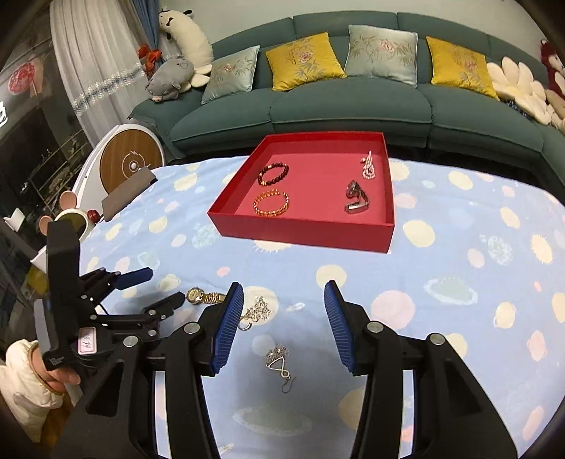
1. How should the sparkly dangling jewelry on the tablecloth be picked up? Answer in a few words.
gently, without snagging the cloth
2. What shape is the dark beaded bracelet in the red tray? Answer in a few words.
a rounded loop
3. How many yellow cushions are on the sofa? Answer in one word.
Two
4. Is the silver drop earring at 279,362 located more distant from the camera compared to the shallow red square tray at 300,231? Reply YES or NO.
NO
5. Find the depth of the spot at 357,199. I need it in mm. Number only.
314
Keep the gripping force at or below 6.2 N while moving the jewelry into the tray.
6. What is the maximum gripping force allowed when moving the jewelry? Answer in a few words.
6.2 N
